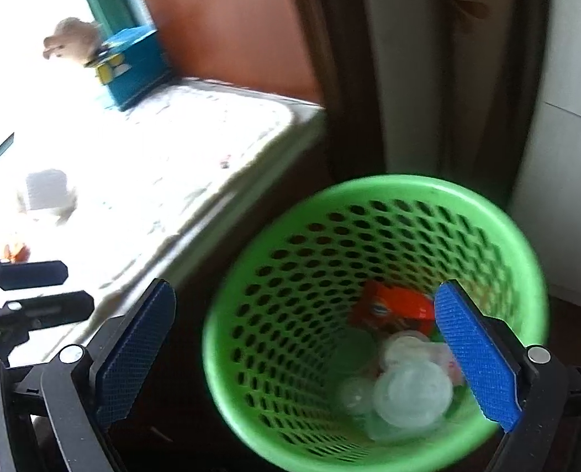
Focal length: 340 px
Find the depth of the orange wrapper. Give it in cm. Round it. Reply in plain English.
Measured from the camera, the orange wrapper is 40 centimeters away.
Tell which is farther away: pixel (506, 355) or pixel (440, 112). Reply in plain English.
As for pixel (506, 355) and pixel (440, 112), the farther away is pixel (440, 112).
